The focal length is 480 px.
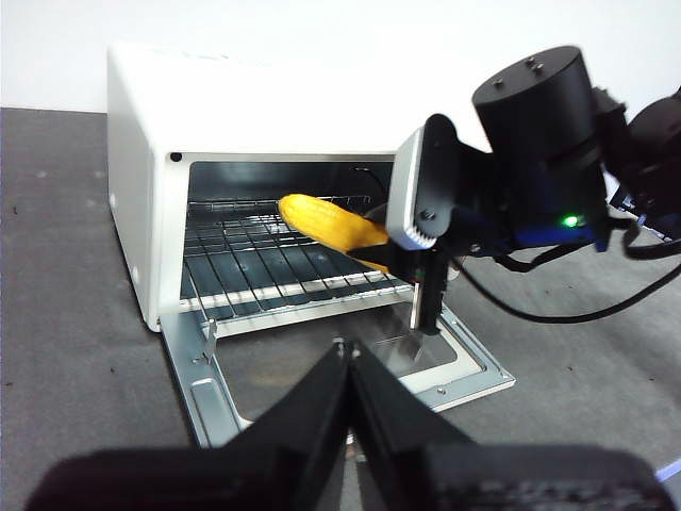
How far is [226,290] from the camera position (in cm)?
47.7

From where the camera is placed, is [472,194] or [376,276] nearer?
[472,194]

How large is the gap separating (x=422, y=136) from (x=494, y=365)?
270 mm

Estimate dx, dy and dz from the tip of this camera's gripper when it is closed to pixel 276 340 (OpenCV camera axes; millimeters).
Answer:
(-73, 54, 359)

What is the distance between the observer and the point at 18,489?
0.32 m

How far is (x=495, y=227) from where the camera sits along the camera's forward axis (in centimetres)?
31.7

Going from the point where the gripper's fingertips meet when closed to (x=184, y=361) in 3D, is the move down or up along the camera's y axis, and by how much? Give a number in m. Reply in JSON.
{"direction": "down", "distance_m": 0.053}

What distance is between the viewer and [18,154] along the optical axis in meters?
0.61

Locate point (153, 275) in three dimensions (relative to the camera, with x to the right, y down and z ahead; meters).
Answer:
(-0.154, 0.015, 0.383)

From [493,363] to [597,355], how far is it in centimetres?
20.9

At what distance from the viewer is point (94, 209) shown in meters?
0.56

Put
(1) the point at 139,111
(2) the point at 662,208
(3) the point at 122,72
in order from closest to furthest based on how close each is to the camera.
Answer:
(2) the point at 662,208, (1) the point at 139,111, (3) the point at 122,72

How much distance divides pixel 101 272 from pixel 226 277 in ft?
0.40

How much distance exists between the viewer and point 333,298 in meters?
0.49

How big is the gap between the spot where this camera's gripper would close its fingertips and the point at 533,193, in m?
0.21

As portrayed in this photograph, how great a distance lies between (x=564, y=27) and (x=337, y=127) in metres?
0.89

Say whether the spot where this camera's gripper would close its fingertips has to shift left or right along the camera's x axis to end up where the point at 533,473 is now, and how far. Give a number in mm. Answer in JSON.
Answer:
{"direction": "right", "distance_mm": 19}

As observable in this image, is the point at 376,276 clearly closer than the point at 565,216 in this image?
No

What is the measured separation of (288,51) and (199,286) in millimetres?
514

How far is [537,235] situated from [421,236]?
0.08 metres

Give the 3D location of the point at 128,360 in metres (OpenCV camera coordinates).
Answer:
(-0.189, 0.089, 0.416)

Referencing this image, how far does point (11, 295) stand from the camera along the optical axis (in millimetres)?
437

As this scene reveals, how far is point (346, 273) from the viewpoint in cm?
55.1

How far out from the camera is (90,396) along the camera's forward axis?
1.250 feet

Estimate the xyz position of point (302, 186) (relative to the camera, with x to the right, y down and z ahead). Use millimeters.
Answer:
(-60, -91, 632)

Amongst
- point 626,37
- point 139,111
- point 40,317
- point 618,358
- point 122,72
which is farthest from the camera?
point 626,37
